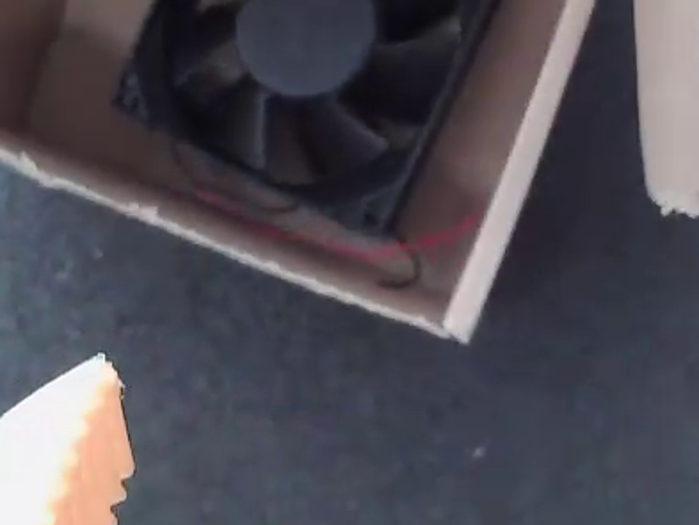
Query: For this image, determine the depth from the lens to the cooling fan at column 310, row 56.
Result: The cooling fan at column 310, row 56 sits about 274 millimeters away.
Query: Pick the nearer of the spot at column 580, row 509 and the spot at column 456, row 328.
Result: The spot at column 456, row 328, by the look of it.
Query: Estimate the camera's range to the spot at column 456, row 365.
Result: That's 303 millimeters.
